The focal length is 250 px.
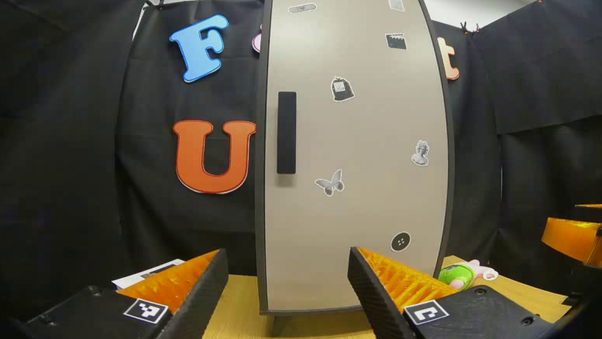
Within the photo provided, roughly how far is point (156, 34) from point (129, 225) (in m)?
0.918

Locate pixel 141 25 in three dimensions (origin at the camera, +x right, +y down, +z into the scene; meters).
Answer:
(-0.728, -0.713, 0.762)

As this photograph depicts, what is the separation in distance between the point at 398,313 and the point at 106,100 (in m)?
1.006

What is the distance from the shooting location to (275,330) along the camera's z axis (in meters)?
0.497

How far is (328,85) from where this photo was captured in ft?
1.335

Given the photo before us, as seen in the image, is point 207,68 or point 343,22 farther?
point 207,68

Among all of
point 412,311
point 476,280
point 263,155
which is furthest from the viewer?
point 476,280

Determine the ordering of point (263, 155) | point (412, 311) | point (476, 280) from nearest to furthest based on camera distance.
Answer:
1. point (412, 311)
2. point (263, 155)
3. point (476, 280)

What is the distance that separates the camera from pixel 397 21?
1.355ft

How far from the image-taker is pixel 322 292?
0.429 meters

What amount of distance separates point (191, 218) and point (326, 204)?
1.905ft

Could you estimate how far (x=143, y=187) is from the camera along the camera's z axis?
0.767m

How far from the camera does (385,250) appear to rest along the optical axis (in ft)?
1.415

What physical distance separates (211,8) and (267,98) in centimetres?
89.6

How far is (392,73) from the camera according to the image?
0.416 m

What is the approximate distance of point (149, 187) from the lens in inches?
30.43

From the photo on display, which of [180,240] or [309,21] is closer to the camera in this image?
[309,21]

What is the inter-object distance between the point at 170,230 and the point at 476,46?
5.868ft

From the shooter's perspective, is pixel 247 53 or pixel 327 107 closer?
pixel 327 107

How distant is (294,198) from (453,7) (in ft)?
5.542

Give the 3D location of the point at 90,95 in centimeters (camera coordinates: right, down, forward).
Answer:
(-74.2, -26.5, 59.8)

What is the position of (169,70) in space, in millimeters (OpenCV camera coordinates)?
(-533, -435, 822)

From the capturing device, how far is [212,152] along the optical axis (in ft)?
2.689
